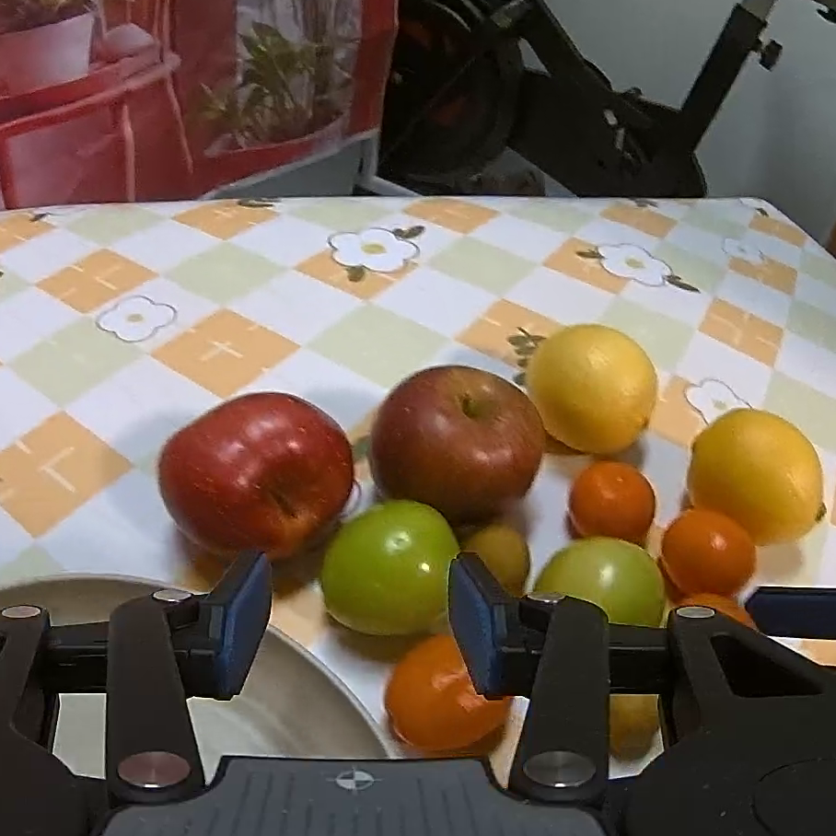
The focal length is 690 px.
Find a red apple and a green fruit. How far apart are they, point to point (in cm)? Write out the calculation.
Red apple: at (260, 473), depth ≈ 22.5 cm
Green fruit: at (382, 577), depth ≈ 21.5 cm
Difference in the image plane ≈ 5.1 cm
Depth difference = 22.5 − 21.5 = 1.0 cm
Straight-line distance = √(difference in the image plane² + depth difference²) = √(5.1² + 1.0²) = 5.2 cm
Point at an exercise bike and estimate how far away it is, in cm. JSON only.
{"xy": [464, 99], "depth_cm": 128.7}
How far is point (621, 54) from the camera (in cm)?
126.5
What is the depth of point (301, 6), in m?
1.00
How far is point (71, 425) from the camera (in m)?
0.30
